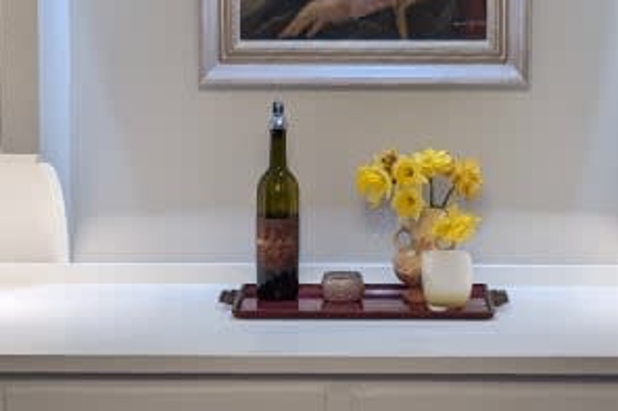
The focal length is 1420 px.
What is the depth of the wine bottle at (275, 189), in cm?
255.3
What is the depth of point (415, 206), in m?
2.599
